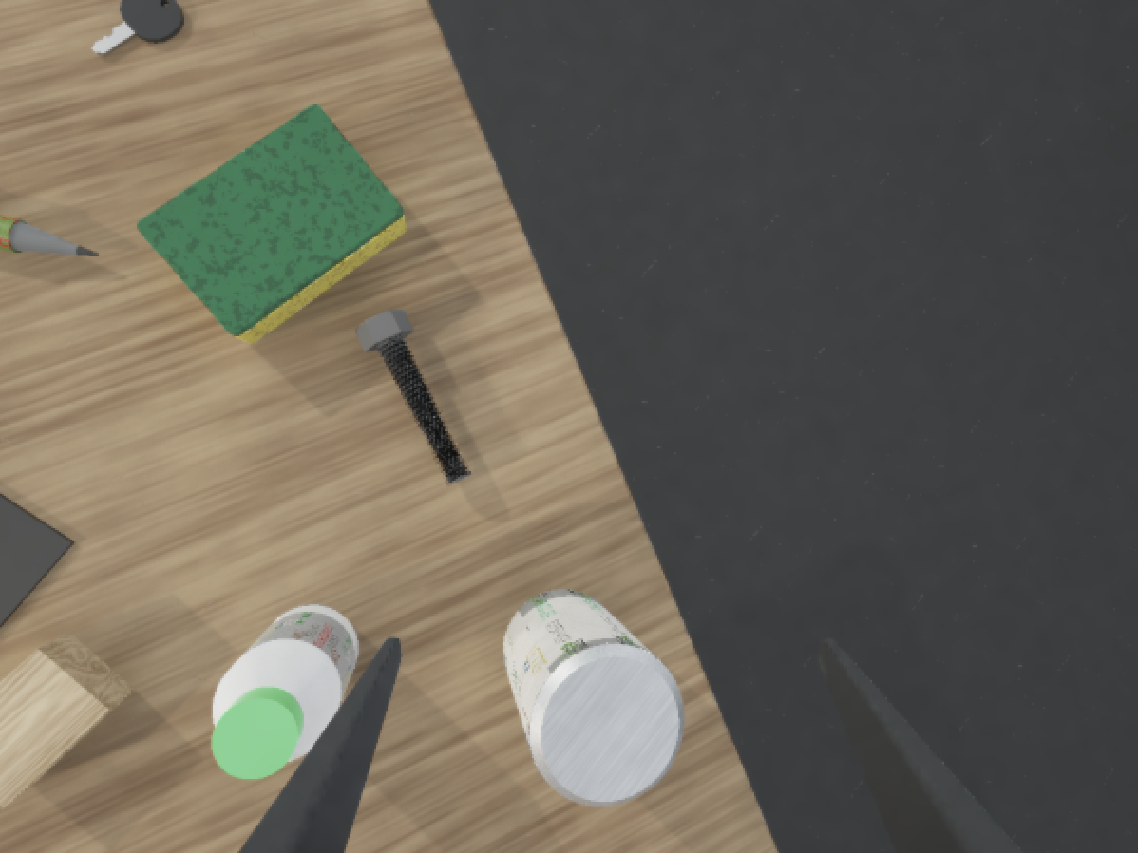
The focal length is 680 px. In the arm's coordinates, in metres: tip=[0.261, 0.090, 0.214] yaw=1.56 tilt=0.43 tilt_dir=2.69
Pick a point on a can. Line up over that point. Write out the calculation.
Can: pixel (591, 700)
Spot straight below the gripper: (511, 532)
Gap right in the image ≈ 0.021 m
Gap up in the image ≈ -0.054 m
Image right, in the arm's axes = (cos(yaw), sin(yaw)) = (cos(1.56), sin(1.56)) = (0.011, 1.000)
Image up, in the arm's axes = (-sin(yaw), cos(yaw)) = (-1.000, 0.011)
Move = gap right * image right + gap up * image up = 0.021 * (0.011, 1.000) + (-0.054) * (-1.000, 0.011) = (0.054, 0.020) m
New position = tip + move = (0.261, 0.090) + (0.054, 0.020) = (0.315, 0.110) m
Length of the move = sqrt(0.054^2 + 0.020^2) = 0.058 m
Lined up to begin with (within 0.02 m)? 0.058 >= 0.02, so no
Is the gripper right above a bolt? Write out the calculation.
Bolt: pixel (411, 384)
Spot straight below the gripper: (511, 532)
Gap right in the image ≈ -0.056 m
Gap up in the image ≈ 0.082 m
Image right, in the arm's axes = (cos(yaw), sin(yaw)) = (cos(1.56), sin(1.56)) = (0.011, 1.000)
Image up, in the arm's axes = (-sin(yaw), cos(yaw)) = (-1.000, 0.011)
Move = gap right * image right + gap up * image up = -0.056 * (0.011, 1.000) + 0.082 * (-1.000, 0.011) = (-0.083, -0.055) m
New position = tip + move = (0.261, 0.090) + (-0.083, -0.055) = (0.178, 0.035) m
Length of the move = sqrt((-0.083)^2 + (-0.055)^2) = 0.100 m
Lined up (within 0.02 m)? 0.100 >= 0.02, so no
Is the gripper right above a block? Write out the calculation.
Block: pixel (44, 713)
Spot straight below the gripper: (511, 532)
Gap right in the image ≈ -0.217 m
Gap up in the image ≈ -0.075 m
Image right, in the arm's axes = (cos(yaw), sin(yaw)) = (cos(1.56), sin(1.56)) = (0.011, 1.000)
Image up, in the arm's axes = (-sin(yaw), cos(yaw)) = (-1.000, 0.011)
Move = gap right * image right + gap up * image up = -0.217 * (0.011, 1.000) + (-0.075) * (-1.000, 0.011) = (0.073, -0.218) m
New position = tip + move = (0.261, 0.090) + (0.073, -0.218) = (0.334, -0.128) m
Length of the move = sqrt(0.073^2 + (-0.218)^2) = 0.230 m
Lined up (within 0.02 m)? 0.230 >= 0.02, so no
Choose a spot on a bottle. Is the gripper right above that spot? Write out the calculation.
Bottle: pixel (284, 692)
Spot straight below the gripper: (511, 532)
Gap right in the image ≈ -0.099 m
Gap up in the image ≈ -0.049 m
Image right, in the arm's axes = (cos(yaw), sin(yaw)) = (cos(1.56), sin(1.56)) = (0.011, 1.000)
Image up, in the arm's axes = (-sin(yaw), cos(yaw)) = (-1.000, 0.011)
Move = gap right * image right + gap up * image up = -0.099 * (0.011, 1.000) + (-0.049) * (-1.000, 0.011) = (0.048, -0.100) m
New position = tip + move = (0.261, 0.090) + (0.048, -0.100) = (0.309, -0.010) m
Length of the move = sqrt(0.048^2 + (-0.100)^2) = 0.111 m
Lined up (within 0.02 m)? 0.111 >= 0.02, so no
